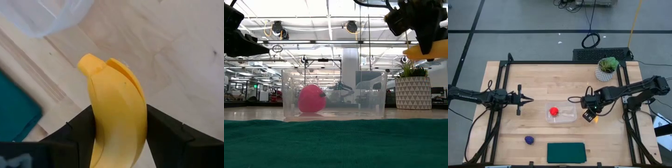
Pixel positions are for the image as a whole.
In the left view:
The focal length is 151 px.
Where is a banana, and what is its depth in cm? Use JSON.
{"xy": [116, 122], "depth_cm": 8.3}
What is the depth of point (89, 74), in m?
0.085
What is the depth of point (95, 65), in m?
0.088
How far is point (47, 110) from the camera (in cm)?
27.8
